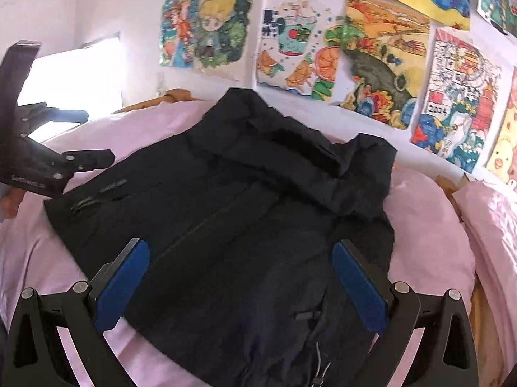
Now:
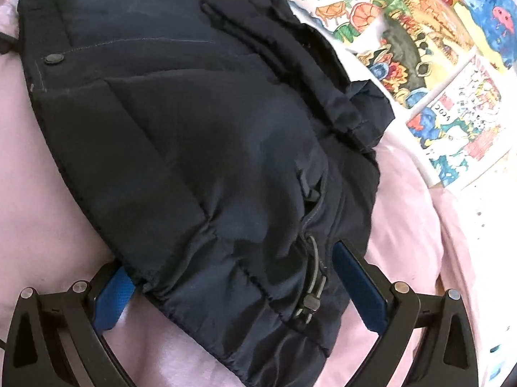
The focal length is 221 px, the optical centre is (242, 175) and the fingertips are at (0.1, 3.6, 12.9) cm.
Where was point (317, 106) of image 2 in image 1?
[319, 205]
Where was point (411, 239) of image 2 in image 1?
[432, 280]
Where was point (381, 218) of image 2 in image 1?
[400, 276]
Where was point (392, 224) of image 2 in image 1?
[412, 275]
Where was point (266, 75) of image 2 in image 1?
[267, 204]
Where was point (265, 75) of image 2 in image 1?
[267, 206]
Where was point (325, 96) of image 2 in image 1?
[322, 196]
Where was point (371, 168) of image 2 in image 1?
[383, 230]
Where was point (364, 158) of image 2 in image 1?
[375, 223]
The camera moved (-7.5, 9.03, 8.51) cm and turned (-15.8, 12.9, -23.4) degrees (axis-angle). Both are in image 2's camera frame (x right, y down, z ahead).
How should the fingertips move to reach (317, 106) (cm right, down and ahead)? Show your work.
Match in image 1: (319, 205)
Lens distortion: too large to triangulate
Depth by eye: about 31.5 cm
Right of the camera: about 11.7 cm
Down from the camera: about -10.8 cm
Offset = (right, down, depth) - fingertips = (11.7, -10.8, 31.5) - (0.1, 3.6, 12.9) = (11.6, -14.4, 18.6) cm
Would the fingertips close on that exact spot? no
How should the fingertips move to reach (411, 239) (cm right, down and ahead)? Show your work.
Match in image 1: (432, 280)
Lens distortion: noticeable, but triangulation still works here
Without the rotation = (432, 280) rotated by (15.8, -12.9, 23.4) degrees = (313, 248)
Disparity in x = 313 - 411 = -98 px
Pixels from centre = 313 - 242 = 71 px
Depth = (focal length * move right - pixels from centre * move ahead) / disparity = (221 * (-7.5) - 71 * 8.51) / (-98) = (-1657.5 - 604.21) / (-98) = -2261.71 / (-98) = 23.1 cm
Right of the camera: about 23.5 cm
Down from the camera: about 8.8 cm
Offset = (right, down, depth) - fingertips = (23.5, 8.8, 23.1) - (0.1, 3.6, 12.9) = (23.4, 5.2, 10.2) cm
Would the fingertips close on that exact spot? no
